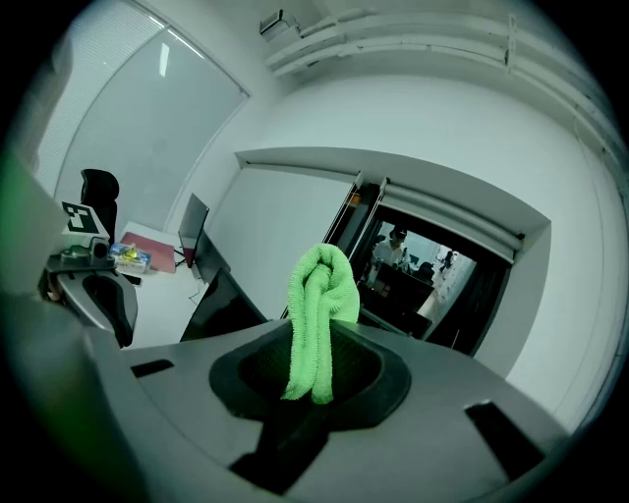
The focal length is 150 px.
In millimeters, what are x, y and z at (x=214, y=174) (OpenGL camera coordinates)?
(-985, 739, -1226)

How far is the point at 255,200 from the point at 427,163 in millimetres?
1086

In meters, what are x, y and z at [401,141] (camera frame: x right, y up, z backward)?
(0.362, 0.444, -0.487)

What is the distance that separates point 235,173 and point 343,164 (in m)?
1.23

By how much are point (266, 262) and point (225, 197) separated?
3.283ft

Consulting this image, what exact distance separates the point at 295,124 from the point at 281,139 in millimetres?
167

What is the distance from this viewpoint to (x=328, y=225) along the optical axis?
732 mm

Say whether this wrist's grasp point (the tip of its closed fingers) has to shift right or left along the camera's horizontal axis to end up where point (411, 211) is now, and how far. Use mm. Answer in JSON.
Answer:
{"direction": "right", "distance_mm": 454}

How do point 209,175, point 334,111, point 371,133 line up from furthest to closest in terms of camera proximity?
point 209,175
point 334,111
point 371,133

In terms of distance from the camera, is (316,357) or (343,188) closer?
(316,357)

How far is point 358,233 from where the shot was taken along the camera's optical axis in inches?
29.75

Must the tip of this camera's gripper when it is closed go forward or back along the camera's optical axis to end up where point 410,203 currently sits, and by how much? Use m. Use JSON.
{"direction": "forward", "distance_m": 0.508}

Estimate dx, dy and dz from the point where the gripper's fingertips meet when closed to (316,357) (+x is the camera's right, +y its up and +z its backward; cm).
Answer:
(0.9, -1.8, 2.2)

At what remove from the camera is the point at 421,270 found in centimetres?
65.3

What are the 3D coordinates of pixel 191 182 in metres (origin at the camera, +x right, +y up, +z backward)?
(-1.148, 0.623, -1.087)

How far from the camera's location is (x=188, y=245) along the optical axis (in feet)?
2.56

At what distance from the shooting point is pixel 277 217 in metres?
0.91

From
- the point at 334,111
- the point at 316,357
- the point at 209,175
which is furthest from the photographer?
the point at 209,175

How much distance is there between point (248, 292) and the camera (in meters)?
0.87

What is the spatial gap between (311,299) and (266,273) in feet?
2.62

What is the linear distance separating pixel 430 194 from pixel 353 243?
0.44 meters

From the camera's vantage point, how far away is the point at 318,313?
8.9cm

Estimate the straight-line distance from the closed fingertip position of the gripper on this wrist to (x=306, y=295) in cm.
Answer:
2.6

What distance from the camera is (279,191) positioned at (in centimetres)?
96.9

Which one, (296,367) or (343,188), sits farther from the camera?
(343,188)

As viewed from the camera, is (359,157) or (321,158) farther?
(321,158)

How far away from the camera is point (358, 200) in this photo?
77.8 cm
